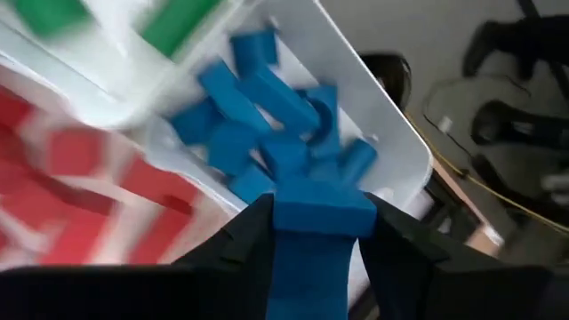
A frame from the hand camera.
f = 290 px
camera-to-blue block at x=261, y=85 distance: 0.226 m
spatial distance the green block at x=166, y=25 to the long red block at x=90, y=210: 0.142 m
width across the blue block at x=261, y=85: 0.027 m
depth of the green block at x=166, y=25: 0.194 m
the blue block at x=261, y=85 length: 0.072 m
